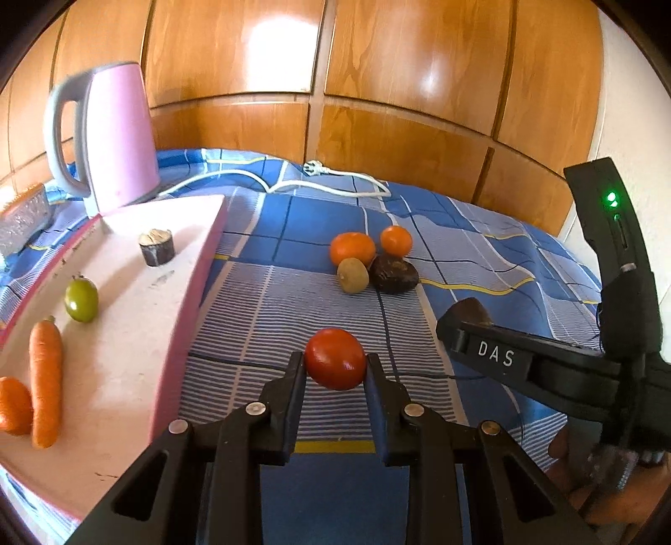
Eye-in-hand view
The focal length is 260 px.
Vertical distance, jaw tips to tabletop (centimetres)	2
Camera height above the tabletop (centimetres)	13
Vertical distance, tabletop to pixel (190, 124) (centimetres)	11
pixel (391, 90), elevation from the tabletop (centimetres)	21
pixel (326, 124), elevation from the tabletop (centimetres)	11
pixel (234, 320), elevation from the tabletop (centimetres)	0
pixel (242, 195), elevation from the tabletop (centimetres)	2
